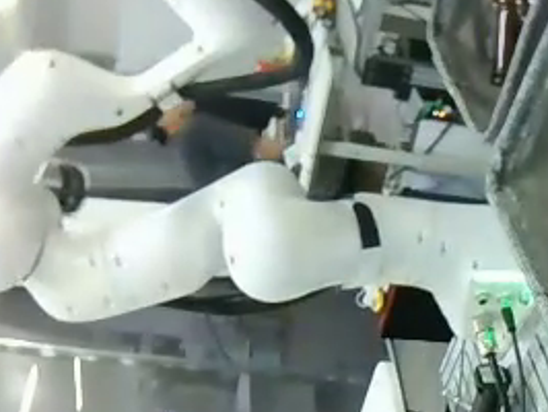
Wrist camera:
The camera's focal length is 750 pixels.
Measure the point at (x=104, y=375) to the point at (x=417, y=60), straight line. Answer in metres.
roughly 2.290 metres
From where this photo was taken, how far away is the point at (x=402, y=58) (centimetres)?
roughly 209.8 centimetres
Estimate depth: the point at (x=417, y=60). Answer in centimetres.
roughly 208.8 centimetres
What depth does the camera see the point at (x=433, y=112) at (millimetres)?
roughly 2124 millimetres
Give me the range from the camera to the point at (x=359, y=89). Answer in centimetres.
roughly 217.8 centimetres
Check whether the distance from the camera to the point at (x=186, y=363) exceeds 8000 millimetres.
no
